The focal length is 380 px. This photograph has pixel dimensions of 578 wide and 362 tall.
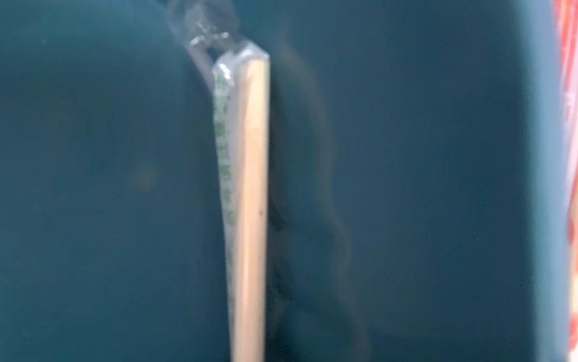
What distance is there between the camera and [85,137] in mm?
76

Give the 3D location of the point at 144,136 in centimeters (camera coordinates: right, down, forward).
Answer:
(-3.2, -0.9, 8.0)

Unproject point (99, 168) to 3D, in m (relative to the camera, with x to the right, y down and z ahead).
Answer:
(-0.041, -0.002, 0.078)

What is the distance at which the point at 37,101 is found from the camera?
0.072 metres

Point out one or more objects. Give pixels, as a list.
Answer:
- storage box [463,87]

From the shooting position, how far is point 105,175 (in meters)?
0.079

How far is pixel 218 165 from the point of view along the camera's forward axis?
0.279 ft

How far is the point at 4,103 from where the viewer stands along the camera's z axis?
0.069 meters

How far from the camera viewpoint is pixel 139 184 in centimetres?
8.1

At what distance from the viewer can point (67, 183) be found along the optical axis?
0.076 metres

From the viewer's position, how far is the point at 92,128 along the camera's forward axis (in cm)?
7.6
